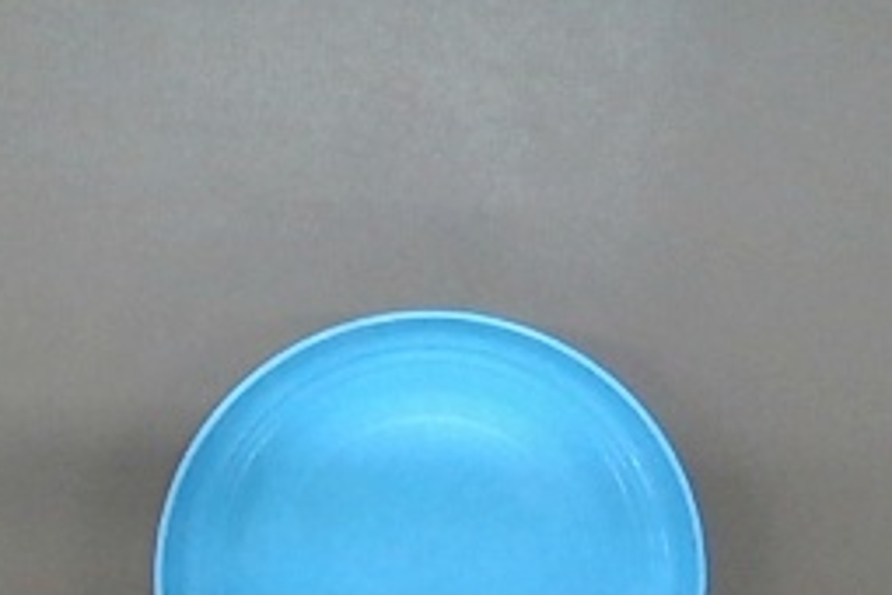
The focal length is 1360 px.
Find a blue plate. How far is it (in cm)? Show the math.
Position in the image: (432, 579)
Opposite edges: (159, 577), (704, 577)
Size in pixels = 704 − 159 = 545 px
Physical size ≈ 19.7 cm
Depth = focal length × physical size ÷ size in pixels = 1360 × 19.7 ÷ 545 = 49.2 cm
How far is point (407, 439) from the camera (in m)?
0.501
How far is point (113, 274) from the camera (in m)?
0.491
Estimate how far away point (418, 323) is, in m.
0.484
